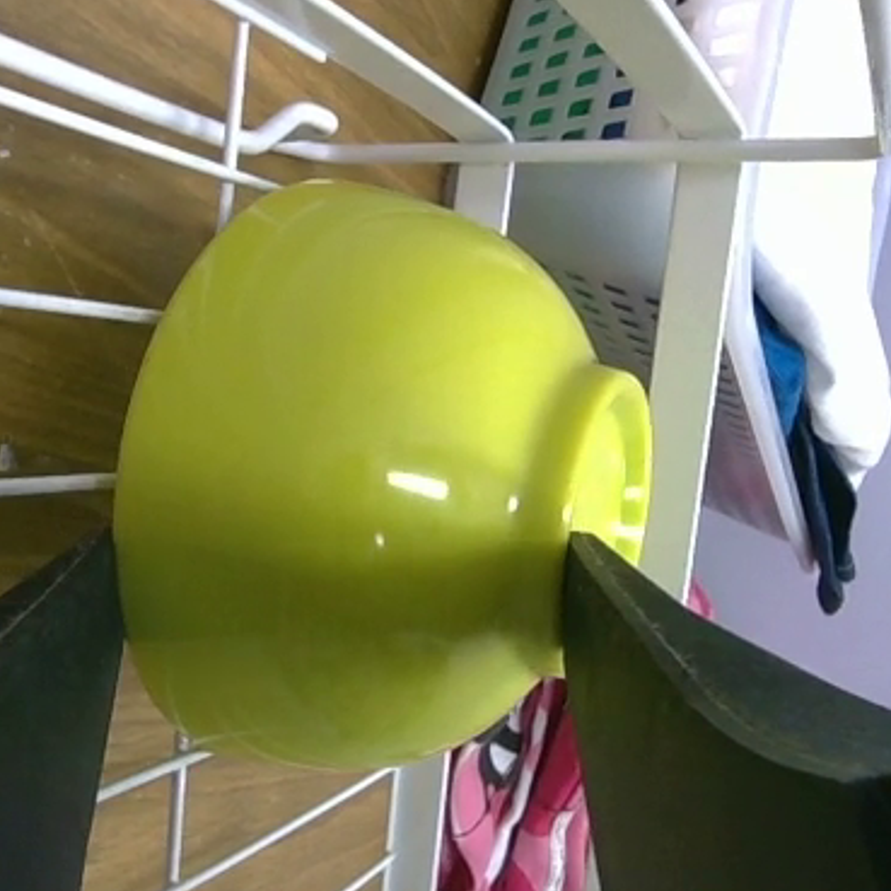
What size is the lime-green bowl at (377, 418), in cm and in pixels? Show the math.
True size ≈ 8.8 cm
Opposite edges: (326, 766), (437, 209)
Apparent size = √((437 − 326)² + (766 − 209)²) = 568 px
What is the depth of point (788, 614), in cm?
59.1
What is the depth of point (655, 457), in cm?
21.1
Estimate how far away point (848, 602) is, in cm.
57.6
